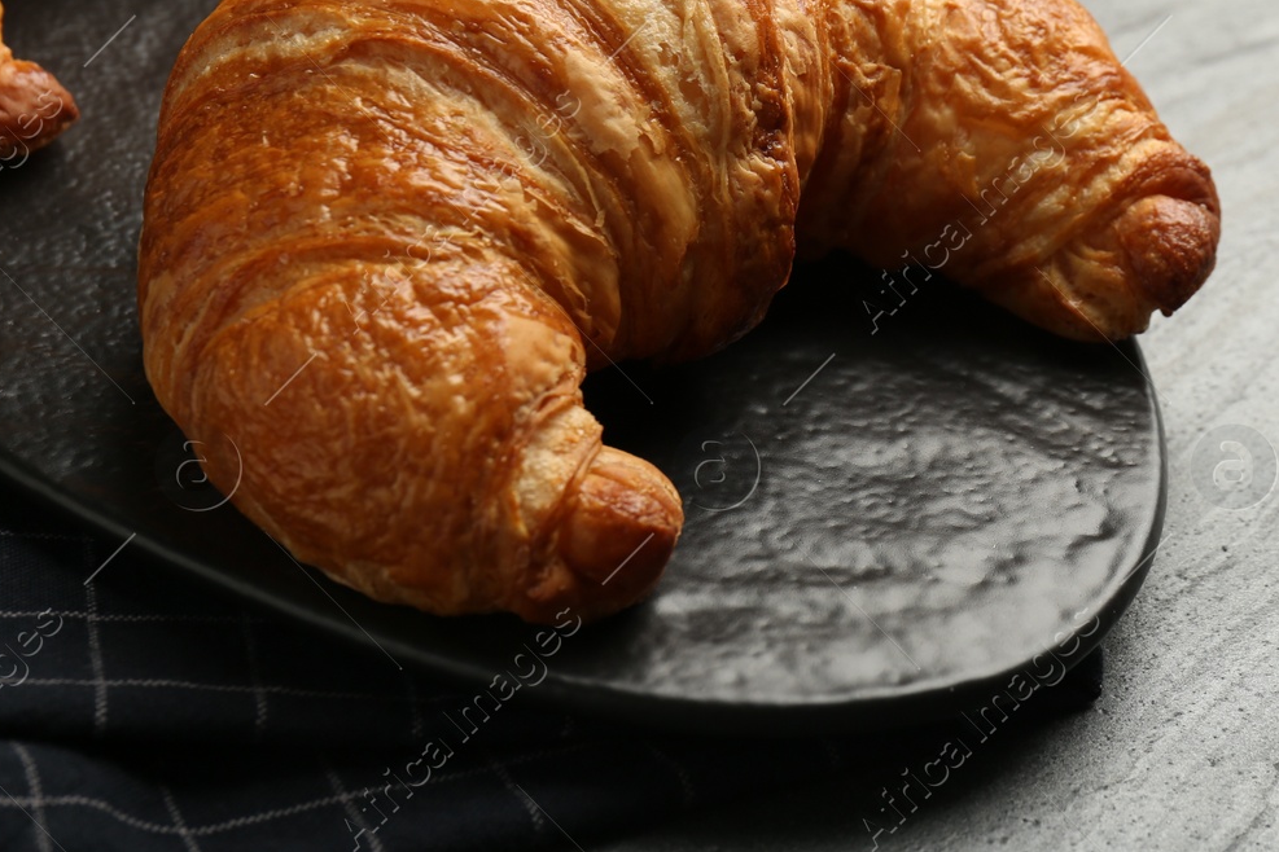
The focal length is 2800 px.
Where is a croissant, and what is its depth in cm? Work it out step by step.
Position in the image: (598, 180)
Edge pixels: (141, 304), (1103, 47)
Size in the image = √((1103 - 141)² + (304 - 47)²) = 996 px
Actual size ≈ 13.6 cm
Distance = focal length · actual size / size in the image = 2800 · 13.6 / 996 = 38.2 cm
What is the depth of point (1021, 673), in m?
0.376
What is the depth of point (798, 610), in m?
0.378
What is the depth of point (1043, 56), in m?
0.414
